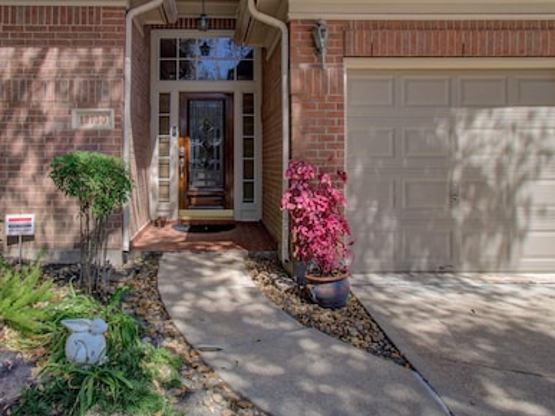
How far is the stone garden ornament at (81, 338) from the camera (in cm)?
247.5
